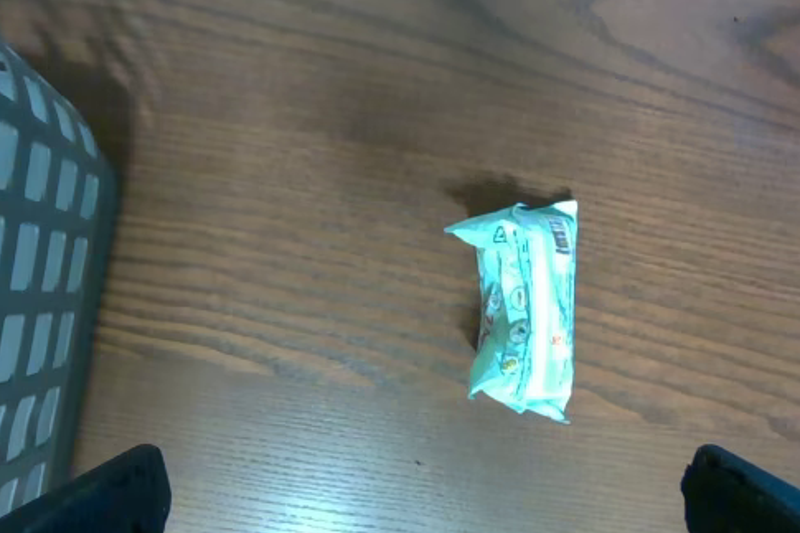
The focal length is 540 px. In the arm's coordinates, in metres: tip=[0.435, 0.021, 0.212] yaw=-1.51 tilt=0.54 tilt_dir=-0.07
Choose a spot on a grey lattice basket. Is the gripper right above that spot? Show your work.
Grey lattice basket: at (0, 179)
Spot straight below the gripper: (389, 376)
Gap right in the picture ~ -0.141 m
Gap up in the picture ~ 0.079 m
Picture right, in the arm's axes = (cos(yaw), sin(yaw)) = (cos(-1.51), sin(-1.51)) = (0.061, -0.998)
Picture up, in the arm's axes = (-sin(yaw), cos(yaw)) = (0.998, 0.061)
Move = gap right * picture right + gap up * picture up = -0.141 * (0.061, -0.998) + 0.079 * (0.998, 0.061) = (0.070, 0.146) m
Target = tip + move = (0.435, 0.021) + (0.070, 0.146) = (0.505, 0.167) m
Length of the move = sqrt(0.070**2 + 0.146**2) = 0.162 m
Lined up (within 0.02 m)? 0.162 >= 0.02, so no
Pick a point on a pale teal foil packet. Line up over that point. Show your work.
Pale teal foil packet: at (522, 236)
Spot straight below the gripper: (389, 376)
Gap right in the picture ~ 0.067 m
Gap up in the picture ~ 0.077 m
Picture right, in the arm's axes = (cos(yaw), sin(yaw)) = (cos(-1.51), sin(-1.51)) = (0.061, -0.998)
Picture up, in the arm's axes = (-sin(yaw), cos(yaw)) = (0.998, 0.061)
Move = gap right * picture right + gap up * picture up = 0.067 * (0.061, -0.998) + 0.077 * (0.998, 0.061) = (0.081, -0.062) m
Target = tip + move = (0.435, 0.021) + (0.081, -0.062) = (0.516, -0.041) m
Length of the move = sqrt(0.081**2 + (-0.062)**2) = 0.102 m
Lined up already (within 0.02 m)? 0.102 >= 0.02, so no
